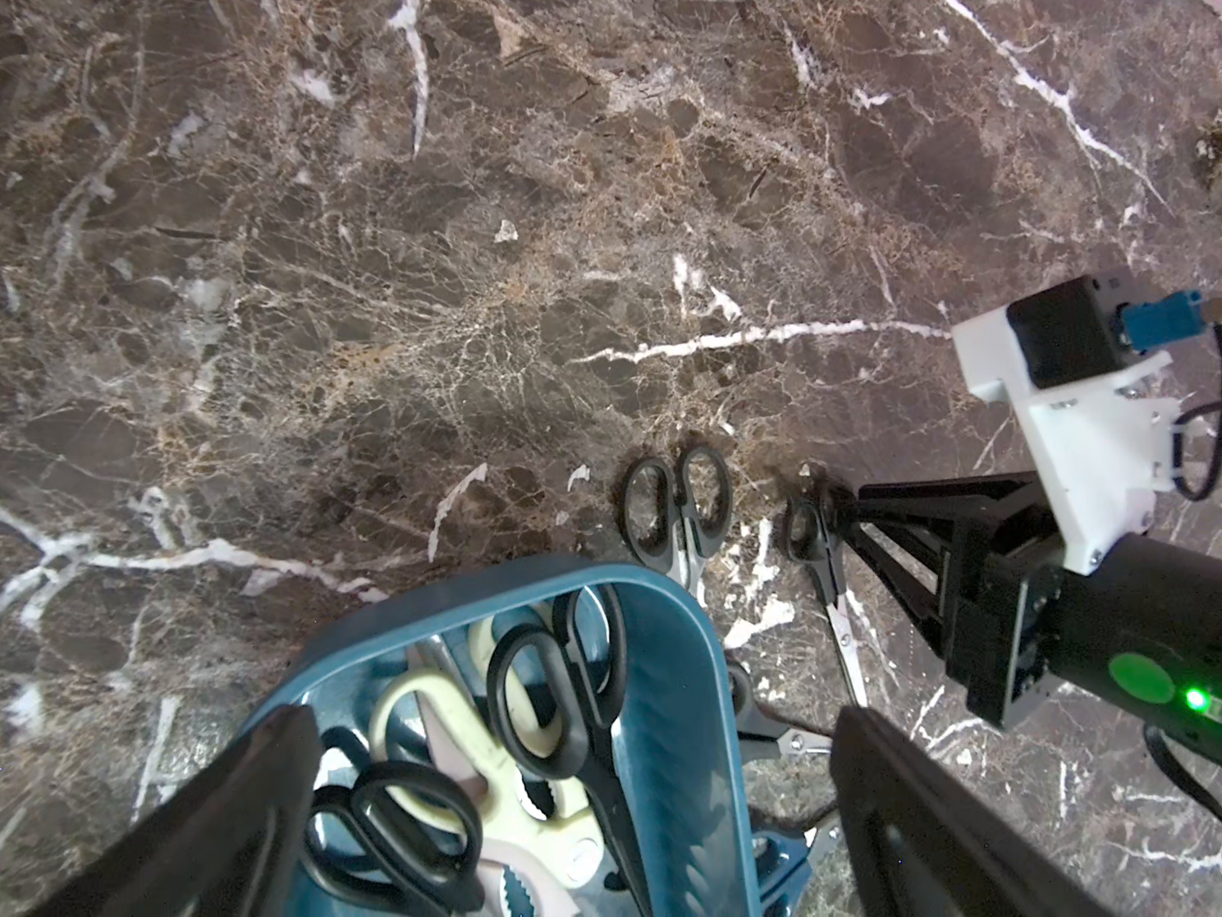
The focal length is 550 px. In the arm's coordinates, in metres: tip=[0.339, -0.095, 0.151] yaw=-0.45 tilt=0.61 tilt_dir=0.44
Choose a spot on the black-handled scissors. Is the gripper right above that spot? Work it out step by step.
Black-handled scissors: pixel (587, 703)
Spot straight below the gripper: (473, 605)
Offset right in the image ≈ 0.056 m
Offset up in the image ≈ -0.056 m
Image right, in the arm's axes = (cos(yaw), sin(yaw)) = (cos(-0.45), sin(-0.45)) = (0.900, -0.435)
Image up, in the arm's axes = (-sin(yaw), cos(yaw)) = (0.435, 0.900)
Move = offset right * image right + offset up * image up = 0.056 * (0.900, -0.435) + (-0.056) * (0.435, 0.900) = (0.026, -0.075) m
Target = tip + move = (0.339, -0.095) + (0.026, -0.075) = (0.365, -0.170) m
Distance to move = sqrt(0.026^2 + (-0.075)^2) = 0.079 m
Lined up (within 0.02 m)? 0.079 >= 0.02, so no
